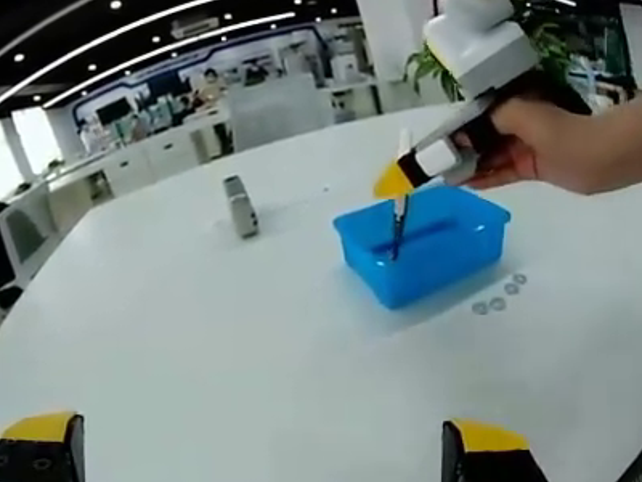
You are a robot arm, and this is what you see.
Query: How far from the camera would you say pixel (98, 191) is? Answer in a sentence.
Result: Measured from the camera, pixel (98, 191) is 309.1 cm away.
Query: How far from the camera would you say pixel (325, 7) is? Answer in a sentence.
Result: Measured from the camera, pixel (325, 7) is 471.7 cm away.
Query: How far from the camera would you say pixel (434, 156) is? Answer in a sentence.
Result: Measured from the camera, pixel (434, 156) is 23.0 cm away.
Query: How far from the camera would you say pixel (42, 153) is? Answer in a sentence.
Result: Measured from the camera, pixel (42, 153) is 389.4 cm away.
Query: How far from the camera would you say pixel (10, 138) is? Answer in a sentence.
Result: Measured from the camera, pixel (10, 138) is 345.9 cm away.
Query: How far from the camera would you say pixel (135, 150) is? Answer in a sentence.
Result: Measured from the camera, pixel (135, 150) is 231.8 cm away.
